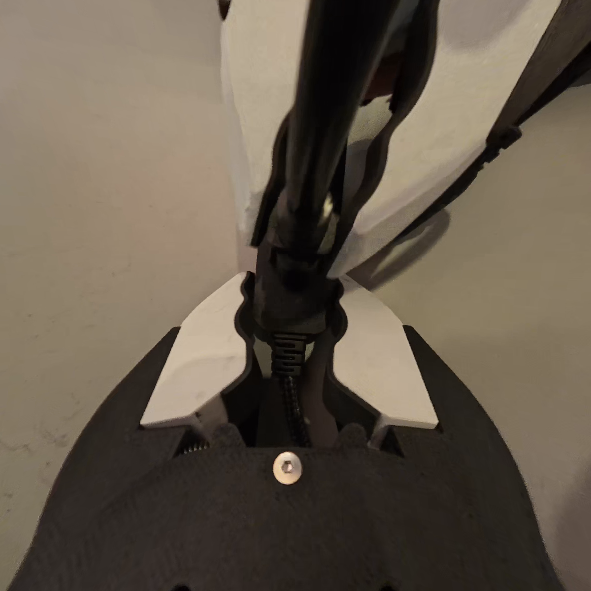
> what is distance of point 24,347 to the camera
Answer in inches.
5.4 inches.
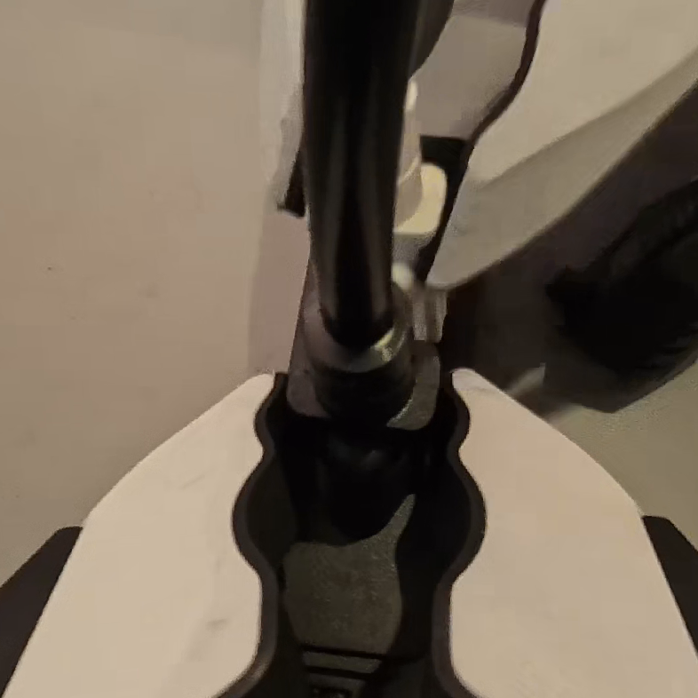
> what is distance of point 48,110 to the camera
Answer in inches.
8.6 inches.
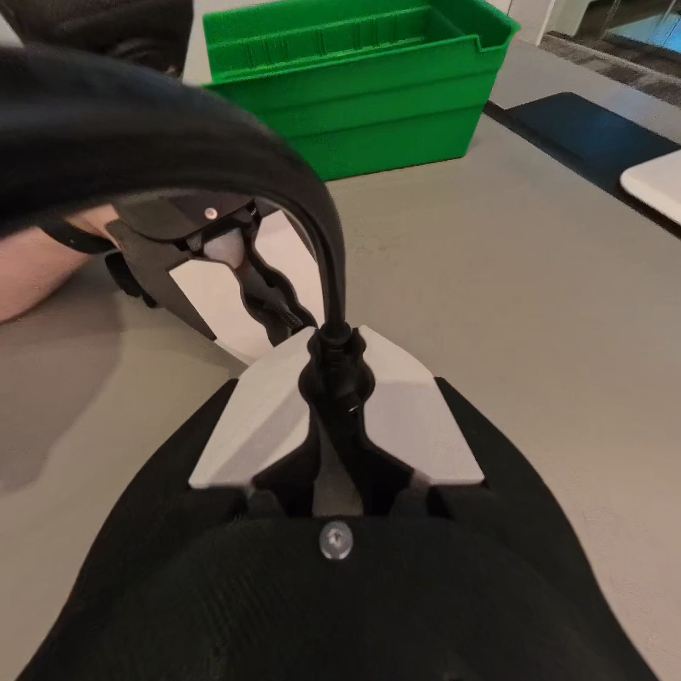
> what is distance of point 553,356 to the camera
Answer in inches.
7.7 inches.
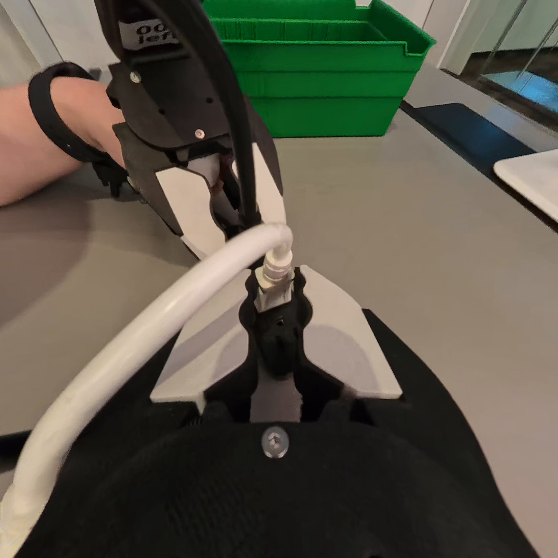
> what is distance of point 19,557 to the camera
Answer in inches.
1.6 inches.
